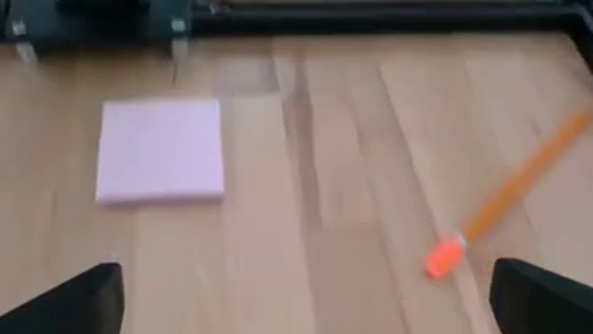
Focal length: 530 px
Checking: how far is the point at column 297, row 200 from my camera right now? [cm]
31.7 cm
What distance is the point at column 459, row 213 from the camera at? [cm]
32.3 cm
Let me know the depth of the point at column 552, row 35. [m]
0.436 m
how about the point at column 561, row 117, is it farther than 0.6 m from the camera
nope
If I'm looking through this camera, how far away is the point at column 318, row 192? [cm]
32.2 cm
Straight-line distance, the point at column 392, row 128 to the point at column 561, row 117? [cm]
12.2 cm
